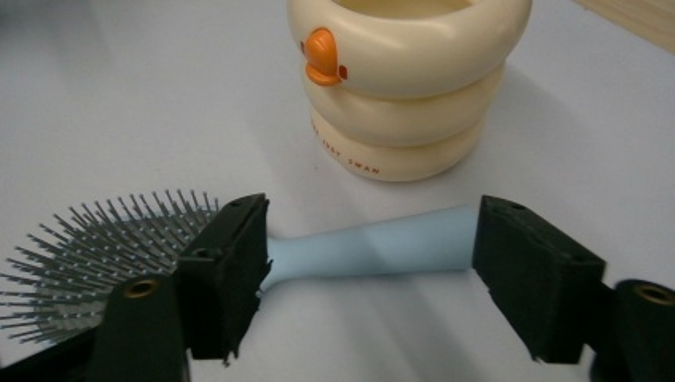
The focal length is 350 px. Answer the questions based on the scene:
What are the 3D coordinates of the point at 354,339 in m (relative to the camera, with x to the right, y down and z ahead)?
(0.008, 0.071, 0.165)

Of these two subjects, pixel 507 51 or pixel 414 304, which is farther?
pixel 414 304

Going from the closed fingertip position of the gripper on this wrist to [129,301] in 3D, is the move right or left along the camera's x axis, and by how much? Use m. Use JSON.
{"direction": "left", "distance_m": 0.046}

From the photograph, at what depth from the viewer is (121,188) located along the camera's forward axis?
22.0cm

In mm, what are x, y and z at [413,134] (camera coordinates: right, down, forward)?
(35, -26, 159)

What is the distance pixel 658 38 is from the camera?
269 millimetres

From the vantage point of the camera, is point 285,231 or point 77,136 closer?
point 285,231

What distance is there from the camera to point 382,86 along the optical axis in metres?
0.135

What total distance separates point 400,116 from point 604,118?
0.152 meters

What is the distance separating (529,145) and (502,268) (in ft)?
0.500

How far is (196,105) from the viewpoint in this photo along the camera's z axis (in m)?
0.250

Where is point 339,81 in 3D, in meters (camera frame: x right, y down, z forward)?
(0.001, -0.044, 0.141)

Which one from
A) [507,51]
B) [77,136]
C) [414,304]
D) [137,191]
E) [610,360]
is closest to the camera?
[610,360]

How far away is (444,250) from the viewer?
0.160 m

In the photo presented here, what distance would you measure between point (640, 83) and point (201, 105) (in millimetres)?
297

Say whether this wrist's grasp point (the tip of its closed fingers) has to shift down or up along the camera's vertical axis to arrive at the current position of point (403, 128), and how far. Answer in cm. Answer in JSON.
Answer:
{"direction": "up", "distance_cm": 3.5}

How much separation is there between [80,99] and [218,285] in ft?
0.910

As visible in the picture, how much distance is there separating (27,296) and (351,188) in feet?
0.596

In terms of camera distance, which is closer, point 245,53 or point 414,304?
point 414,304

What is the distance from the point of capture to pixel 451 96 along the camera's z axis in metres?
0.146

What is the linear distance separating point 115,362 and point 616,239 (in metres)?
0.217

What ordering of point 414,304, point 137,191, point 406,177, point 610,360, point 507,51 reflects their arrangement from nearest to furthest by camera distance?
point 610,360
point 507,51
point 414,304
point 406,177
point 137,191

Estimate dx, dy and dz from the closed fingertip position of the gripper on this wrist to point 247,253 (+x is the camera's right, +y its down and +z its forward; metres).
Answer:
(-0.030, 0.008, -0.031)

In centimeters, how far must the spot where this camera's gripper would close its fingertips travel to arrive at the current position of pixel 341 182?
9.6

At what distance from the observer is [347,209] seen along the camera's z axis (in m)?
0.198

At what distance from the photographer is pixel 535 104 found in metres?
0.223

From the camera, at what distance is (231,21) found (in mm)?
295
